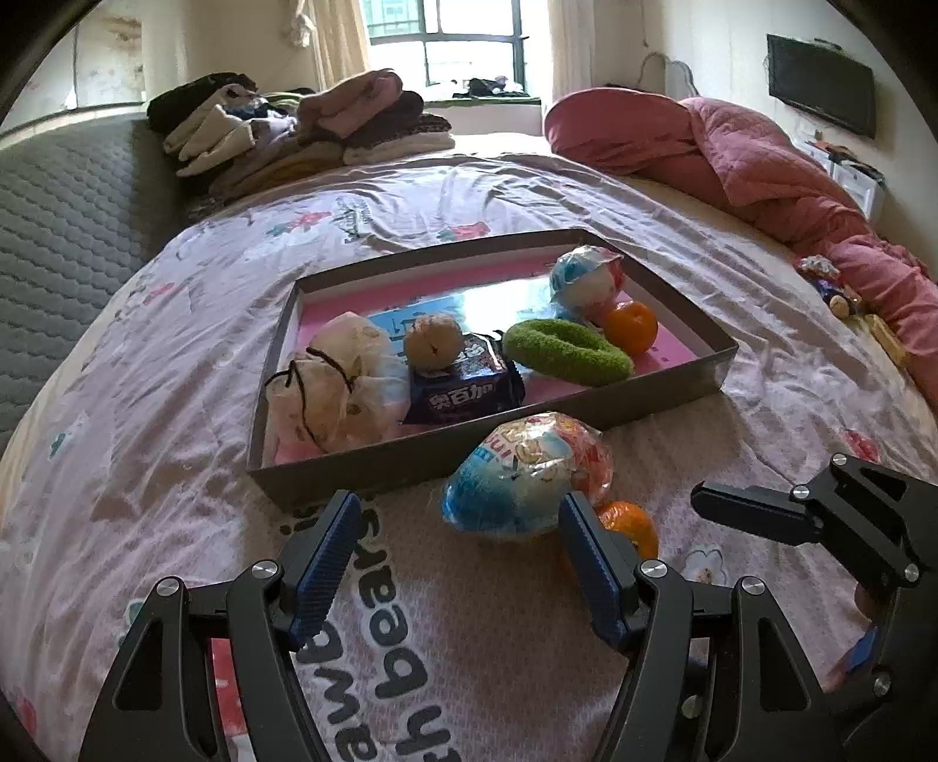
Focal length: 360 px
Measured from the camera, what are the coordinates of the dark blue snack packet along x right, y down, z forward? Please use cm.
(0.0, -0.7, 18.4)
Estimate the offset from the camera to the drawstring pouch in cm, expressed along x right, y down, z forward.
(-6.7, -0.7, 17.2)
In the camera's frame, with x right, y down, z forward, what is the (x, y, z) position of the brown ball in cm?
(-1.6, -2.9, 18.0)
Taking the camera as the origin, where is the foil-wrapped toy egg? Express it as x, y, z in cm along x right, y down, z forward.
(2.3, 2.6, 12.5)
